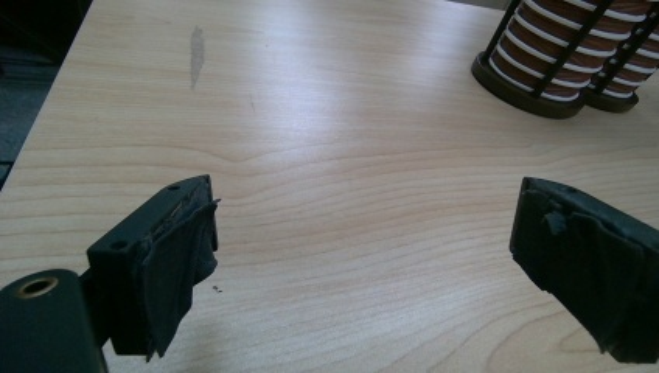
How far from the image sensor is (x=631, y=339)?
0.209 feet

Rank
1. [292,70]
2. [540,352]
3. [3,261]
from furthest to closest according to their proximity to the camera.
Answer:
[292,70]
[540,352]
[3,261]

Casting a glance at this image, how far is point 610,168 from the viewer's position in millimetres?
260

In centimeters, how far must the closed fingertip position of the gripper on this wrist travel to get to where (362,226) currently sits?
5.2

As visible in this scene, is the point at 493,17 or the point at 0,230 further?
the point at 493,17

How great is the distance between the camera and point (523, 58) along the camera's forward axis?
0.942 feet

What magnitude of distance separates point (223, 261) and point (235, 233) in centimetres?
1.4

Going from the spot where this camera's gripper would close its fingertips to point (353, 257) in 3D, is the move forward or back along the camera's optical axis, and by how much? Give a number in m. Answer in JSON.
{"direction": "forward", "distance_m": 0.037}

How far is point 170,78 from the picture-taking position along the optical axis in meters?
0.215

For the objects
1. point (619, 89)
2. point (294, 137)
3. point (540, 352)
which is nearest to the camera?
point (540, 352)

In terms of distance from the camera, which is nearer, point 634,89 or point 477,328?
point 477,328

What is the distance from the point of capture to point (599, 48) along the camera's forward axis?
0.261 m

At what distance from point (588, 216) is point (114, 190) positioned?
0.168 meters

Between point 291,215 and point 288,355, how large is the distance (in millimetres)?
62

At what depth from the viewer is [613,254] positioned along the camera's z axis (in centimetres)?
6.6

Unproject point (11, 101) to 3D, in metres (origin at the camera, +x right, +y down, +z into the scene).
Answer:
(-1.010, -0.270, 1.065)

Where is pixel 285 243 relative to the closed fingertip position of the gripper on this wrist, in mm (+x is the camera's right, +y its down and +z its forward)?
(-29, 17, 35)

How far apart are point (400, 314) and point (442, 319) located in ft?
0.060

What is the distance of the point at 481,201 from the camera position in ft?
0.647

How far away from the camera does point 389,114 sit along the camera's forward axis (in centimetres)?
24.3

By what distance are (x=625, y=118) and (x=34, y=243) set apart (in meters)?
0.471

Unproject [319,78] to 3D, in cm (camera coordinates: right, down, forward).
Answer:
(-0.8, -8.2, 25.7)

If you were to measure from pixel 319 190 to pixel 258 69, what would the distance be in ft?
0.403

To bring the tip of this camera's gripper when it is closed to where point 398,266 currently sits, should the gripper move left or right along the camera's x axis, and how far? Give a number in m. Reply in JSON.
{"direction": "right", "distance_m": 0.022}

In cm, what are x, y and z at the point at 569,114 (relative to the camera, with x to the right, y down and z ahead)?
(21.6, -6.5, 30.1)

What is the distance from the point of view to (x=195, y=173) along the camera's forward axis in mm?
165

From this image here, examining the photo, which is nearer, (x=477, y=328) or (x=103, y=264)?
(x=103, y=264)
